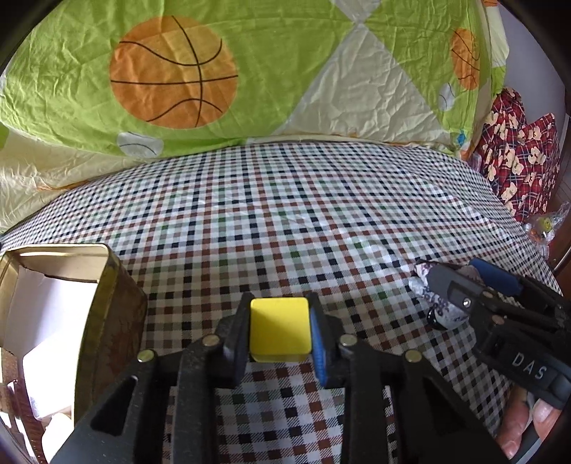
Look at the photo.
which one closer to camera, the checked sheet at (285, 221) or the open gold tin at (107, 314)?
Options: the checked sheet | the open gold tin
the open gold tin
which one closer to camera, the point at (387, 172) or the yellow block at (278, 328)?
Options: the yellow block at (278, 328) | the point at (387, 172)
the yellow block at (278, 328)
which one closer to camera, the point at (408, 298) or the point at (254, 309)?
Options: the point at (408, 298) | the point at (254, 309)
the point at (254, 309)
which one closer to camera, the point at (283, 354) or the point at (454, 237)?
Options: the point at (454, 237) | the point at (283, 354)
the point at (283, 354)
